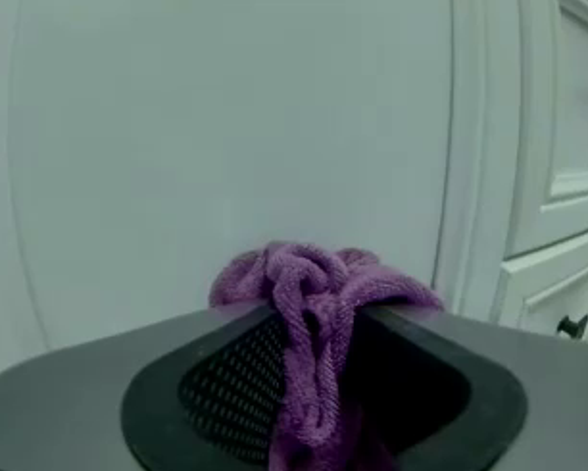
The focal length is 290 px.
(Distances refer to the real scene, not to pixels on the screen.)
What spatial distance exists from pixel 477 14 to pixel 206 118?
0.460 ft

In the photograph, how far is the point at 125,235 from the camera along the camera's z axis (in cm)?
10.8

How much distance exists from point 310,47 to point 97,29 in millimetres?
82

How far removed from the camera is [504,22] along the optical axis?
10.3 cm

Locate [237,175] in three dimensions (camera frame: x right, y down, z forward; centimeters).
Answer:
(-2.2, -2.2, 10.9)

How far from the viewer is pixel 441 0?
0.318 feet

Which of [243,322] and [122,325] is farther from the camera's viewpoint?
[122,325]

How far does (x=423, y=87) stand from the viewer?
0.367 feet

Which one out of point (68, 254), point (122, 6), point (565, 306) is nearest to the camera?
point (122, 6)

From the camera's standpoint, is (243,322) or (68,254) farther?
(68,254)

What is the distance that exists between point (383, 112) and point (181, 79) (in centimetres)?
8.3

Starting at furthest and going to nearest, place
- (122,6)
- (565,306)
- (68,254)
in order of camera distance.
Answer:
(565,306)
(68,254)
(122,6)

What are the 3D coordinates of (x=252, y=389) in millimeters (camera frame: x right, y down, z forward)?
(-12, 46, 85)

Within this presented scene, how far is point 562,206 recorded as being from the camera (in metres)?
0.162

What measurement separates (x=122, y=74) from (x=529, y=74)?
0.666 ft

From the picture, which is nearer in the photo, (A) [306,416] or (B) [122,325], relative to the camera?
(A) [306,416]

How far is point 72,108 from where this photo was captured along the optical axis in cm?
8.6

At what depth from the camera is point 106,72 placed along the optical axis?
0.084m

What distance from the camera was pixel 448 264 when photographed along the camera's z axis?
0.147m

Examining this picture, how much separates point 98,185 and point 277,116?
73 millimetres

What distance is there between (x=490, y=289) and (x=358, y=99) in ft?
0.473

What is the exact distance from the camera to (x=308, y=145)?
4.36 inches

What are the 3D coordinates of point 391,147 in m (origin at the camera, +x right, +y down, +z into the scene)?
(0.043, -0.038, 0.119)
